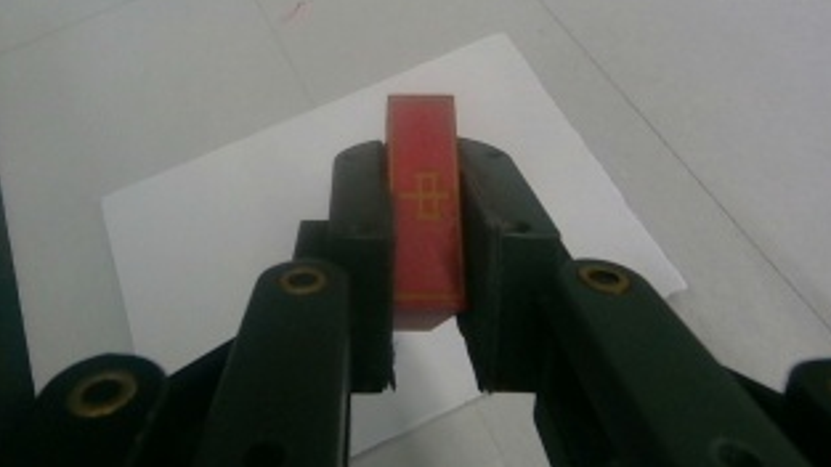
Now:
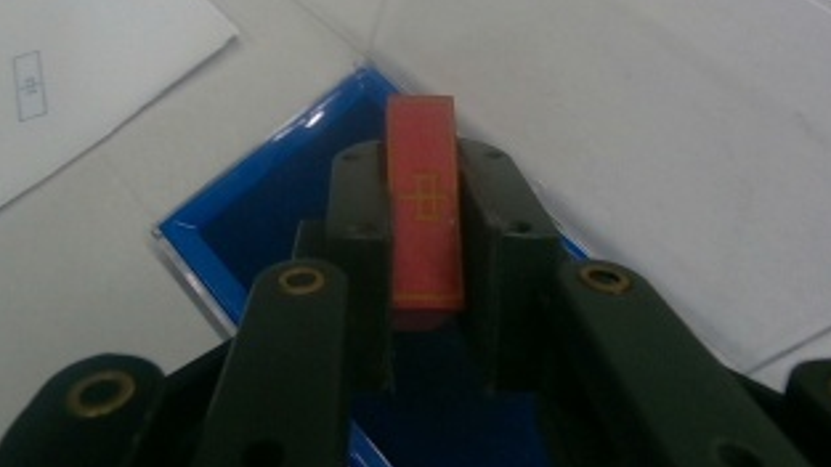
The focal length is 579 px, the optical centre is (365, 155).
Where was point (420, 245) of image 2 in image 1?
moved
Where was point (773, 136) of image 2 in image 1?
out of view
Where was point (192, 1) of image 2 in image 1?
[608, 208]
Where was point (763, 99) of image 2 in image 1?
out of view
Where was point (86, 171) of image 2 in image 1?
[458, 435]
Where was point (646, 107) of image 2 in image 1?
out of view
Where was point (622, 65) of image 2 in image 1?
out of view
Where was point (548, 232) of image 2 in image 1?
on the gripper
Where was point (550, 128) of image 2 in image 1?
out of view
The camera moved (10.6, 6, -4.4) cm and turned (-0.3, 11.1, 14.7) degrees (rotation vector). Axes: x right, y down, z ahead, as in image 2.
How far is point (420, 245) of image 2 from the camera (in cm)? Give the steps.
Same point in image 1: it moved, so can't triangulate
Depth by eye ~ 8.8 cm
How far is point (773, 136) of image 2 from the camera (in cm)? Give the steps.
Same point in image 1: out of view, so can't triangulate
Depth by eye ~ 18.8 cm
